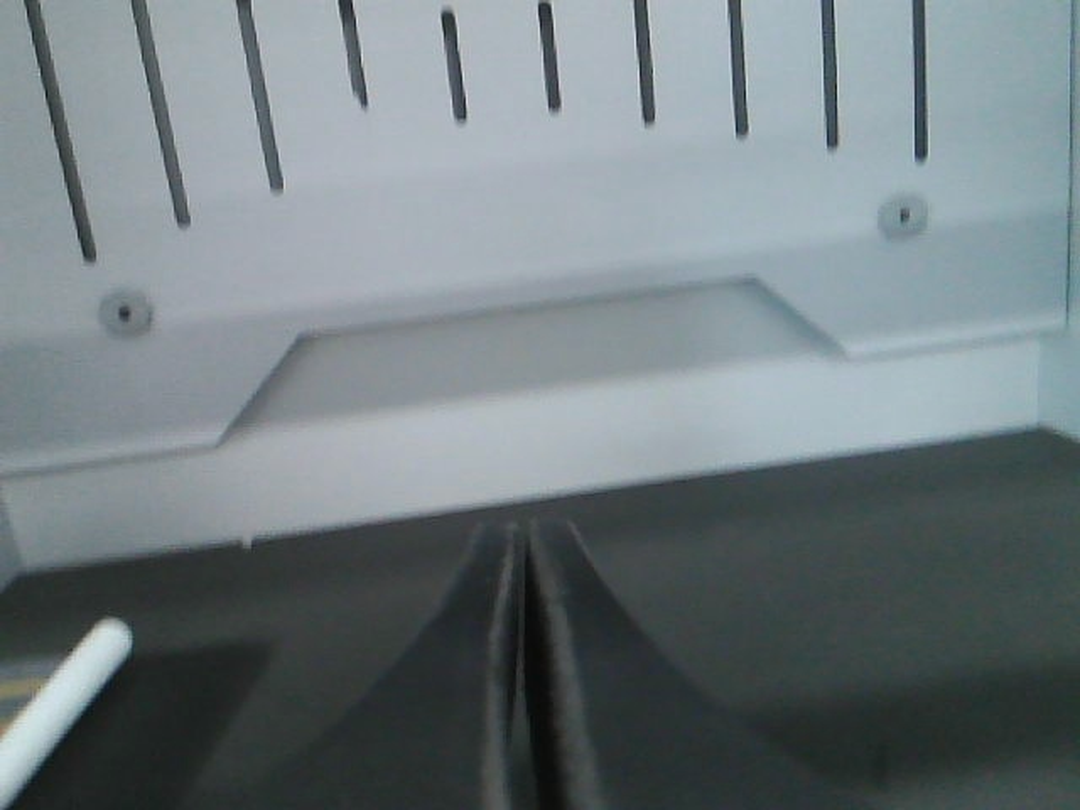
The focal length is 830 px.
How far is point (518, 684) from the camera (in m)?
0.106
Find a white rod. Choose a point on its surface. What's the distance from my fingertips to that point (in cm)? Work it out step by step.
Where the fingertips would meet: at (523, 575), depth ≈ 12.0 cm
White rod: at (59, 711), depth ≈ 63.4 cm
Ahead = object depth − fingertip depth = 63.4 − 12.0 = 51.4 cm
Right of the fingertips ≈ -35.1 cm
Down from the fingertips ≈ 23.0 cm
Total distance = √(ahead² + right² + down²) = √(51.4² + (-35.1)² + 23.0²) = 66.4 cm
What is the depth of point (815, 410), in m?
1.004
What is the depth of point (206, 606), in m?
0.829
